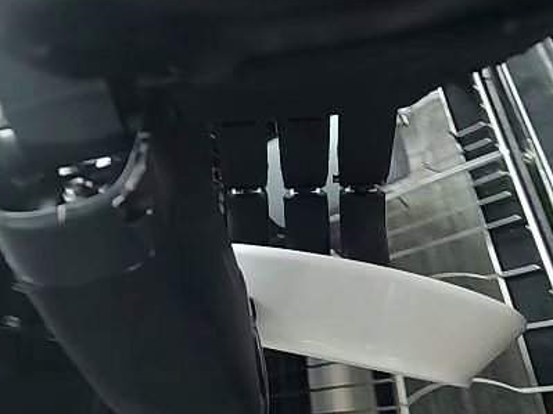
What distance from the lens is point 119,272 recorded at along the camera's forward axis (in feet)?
0.179

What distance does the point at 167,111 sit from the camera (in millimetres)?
55

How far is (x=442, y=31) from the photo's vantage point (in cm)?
5.2

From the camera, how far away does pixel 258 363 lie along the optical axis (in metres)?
0.088

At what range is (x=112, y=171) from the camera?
0.175 ft

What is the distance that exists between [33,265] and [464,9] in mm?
60

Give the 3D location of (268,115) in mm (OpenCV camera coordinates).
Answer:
(-1, -14, 67)

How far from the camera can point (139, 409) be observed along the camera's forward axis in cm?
7.1

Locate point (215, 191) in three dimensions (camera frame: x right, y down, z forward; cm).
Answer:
(-1.0, -0.2, 6.7)

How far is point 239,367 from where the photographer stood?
77 mm

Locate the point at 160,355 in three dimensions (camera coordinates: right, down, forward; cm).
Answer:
(-1.9, 2.4, 6.5)

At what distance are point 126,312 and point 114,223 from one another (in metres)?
0.015

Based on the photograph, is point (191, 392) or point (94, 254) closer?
point (94, 254)

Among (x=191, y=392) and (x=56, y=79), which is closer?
(x=56, y=79)

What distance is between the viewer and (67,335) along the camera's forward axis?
60mm

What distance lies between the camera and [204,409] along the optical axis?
0.076 metres

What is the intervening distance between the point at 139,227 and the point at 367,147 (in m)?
0.098

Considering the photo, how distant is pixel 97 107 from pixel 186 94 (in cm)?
1.1

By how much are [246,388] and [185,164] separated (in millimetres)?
47
